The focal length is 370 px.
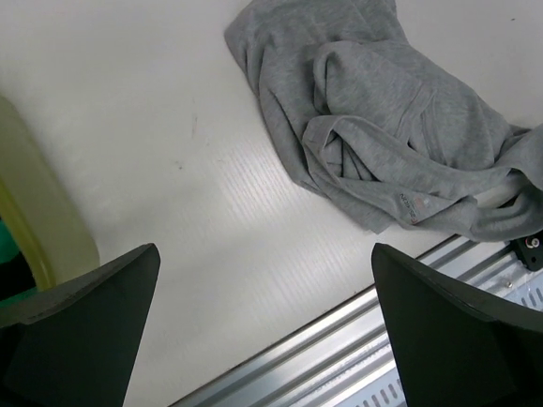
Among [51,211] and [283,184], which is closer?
[51,211]

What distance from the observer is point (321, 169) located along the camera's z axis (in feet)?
1.156

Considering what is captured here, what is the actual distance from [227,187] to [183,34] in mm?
156

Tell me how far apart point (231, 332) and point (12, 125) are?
0.859 ft

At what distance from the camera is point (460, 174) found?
1.175ft

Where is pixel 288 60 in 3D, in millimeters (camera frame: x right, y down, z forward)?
(16, -138, 358)

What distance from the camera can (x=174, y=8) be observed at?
0.360m

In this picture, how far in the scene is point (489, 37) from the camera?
41.8 centimetres

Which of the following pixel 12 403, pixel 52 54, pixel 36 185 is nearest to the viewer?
pixel 12 403

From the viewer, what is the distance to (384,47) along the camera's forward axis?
13.90 inches

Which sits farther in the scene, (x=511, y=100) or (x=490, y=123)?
(x=511, y=100)

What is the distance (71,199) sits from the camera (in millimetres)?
343

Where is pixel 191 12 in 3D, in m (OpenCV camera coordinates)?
(-0.079, -0.189, 0.363)

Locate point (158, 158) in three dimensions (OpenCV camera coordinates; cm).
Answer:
(-10.9, -4.3, 35.7)

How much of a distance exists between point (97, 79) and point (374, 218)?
30.1cm

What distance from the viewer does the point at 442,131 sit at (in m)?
0.370

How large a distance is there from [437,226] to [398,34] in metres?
0.203

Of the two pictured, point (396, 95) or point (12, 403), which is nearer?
point (12, 403)

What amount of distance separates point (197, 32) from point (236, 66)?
5.0cm

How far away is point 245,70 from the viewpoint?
1.210 ft

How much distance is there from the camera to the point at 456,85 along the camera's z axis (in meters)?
0.374

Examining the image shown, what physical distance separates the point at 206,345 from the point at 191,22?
0.321 m

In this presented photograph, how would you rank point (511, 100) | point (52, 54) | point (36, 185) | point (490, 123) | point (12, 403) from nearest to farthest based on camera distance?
point (12, 403) < point (36, 185) < point (52, 54) < point (490, 123) < point (511, 100)
